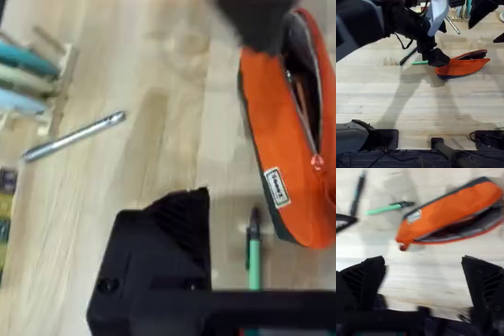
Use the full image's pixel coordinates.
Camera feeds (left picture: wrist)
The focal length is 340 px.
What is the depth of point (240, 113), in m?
0.392
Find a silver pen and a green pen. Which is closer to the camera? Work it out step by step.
Silver pen: at (74, 137), depth ≈ 42.0 cm
Green pen: at (253, 257), depth ≈ 34.8 cm
Depths: 34.8 < 42.0
Closer to the camera: green pen
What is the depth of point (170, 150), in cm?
40.0
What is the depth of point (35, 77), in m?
0.375
